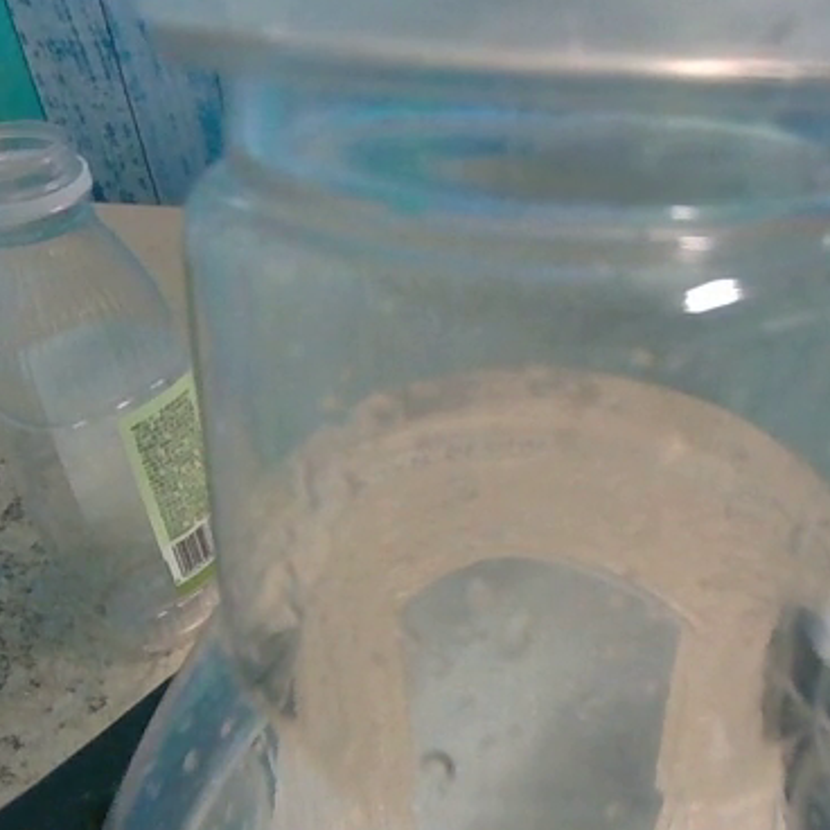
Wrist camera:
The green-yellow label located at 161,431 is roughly 0.024 metres across.
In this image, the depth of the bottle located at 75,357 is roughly 0.269 metres.
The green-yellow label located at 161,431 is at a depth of 0.295 metres.
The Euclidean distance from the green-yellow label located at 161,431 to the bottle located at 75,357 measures 0.039 metres.
